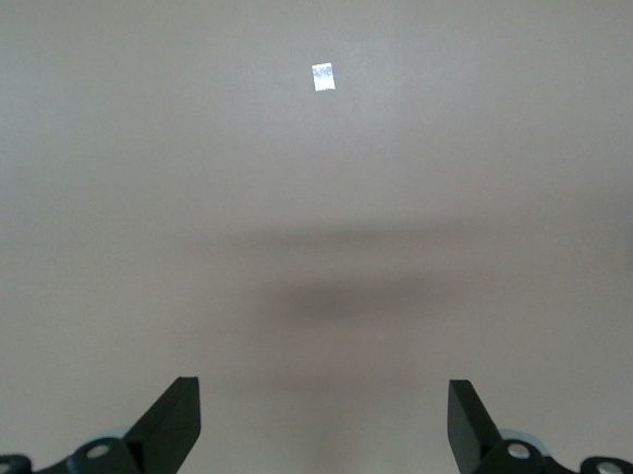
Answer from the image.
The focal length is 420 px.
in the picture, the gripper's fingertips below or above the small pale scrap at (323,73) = below
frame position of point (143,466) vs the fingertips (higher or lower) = lower
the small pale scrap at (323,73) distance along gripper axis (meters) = 0.371
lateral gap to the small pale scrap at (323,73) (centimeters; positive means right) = -2.6
